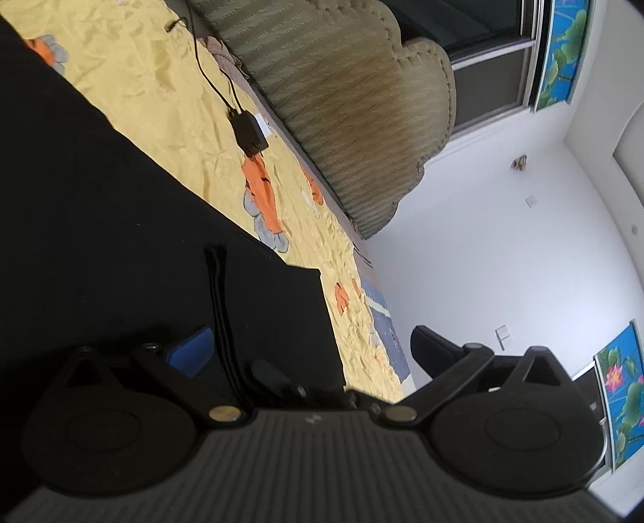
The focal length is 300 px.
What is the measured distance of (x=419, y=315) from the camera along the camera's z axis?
2.11 m

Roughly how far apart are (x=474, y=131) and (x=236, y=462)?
1993mm

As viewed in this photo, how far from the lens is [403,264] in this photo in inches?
89.10

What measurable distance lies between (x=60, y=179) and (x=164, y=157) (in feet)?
0.41

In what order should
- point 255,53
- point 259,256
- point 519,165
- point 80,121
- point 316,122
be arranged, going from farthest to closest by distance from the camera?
point 519,165
point 316,122
point 255,53
point 259,256
point 80,121

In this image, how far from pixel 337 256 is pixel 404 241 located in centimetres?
176.9

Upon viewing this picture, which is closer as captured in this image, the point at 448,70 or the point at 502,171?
the point at 448,70

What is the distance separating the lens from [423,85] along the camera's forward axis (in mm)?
1104

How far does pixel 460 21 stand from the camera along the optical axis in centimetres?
232.6

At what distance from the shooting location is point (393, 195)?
6.207 feet

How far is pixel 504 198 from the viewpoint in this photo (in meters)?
2.09

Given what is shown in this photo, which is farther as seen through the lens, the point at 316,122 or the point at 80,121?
the point at 316,122

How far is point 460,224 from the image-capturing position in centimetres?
217.5

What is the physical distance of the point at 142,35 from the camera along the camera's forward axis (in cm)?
23.0

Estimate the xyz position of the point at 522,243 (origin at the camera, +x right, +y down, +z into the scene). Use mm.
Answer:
(1668, -92, 1965)

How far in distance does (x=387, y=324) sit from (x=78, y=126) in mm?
1517

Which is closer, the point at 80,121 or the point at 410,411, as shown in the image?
the point at 410,411

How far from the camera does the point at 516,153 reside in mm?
1953

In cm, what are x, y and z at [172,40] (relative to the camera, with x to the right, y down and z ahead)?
(-19.5, -29.7, 30.2)

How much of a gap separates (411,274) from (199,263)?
219.0cm

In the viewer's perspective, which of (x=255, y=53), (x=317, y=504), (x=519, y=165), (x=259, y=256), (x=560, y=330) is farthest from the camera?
(x=519, y=165)

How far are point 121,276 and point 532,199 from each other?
2.75 meters

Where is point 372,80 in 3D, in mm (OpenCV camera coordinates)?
(237, -686, 1023)
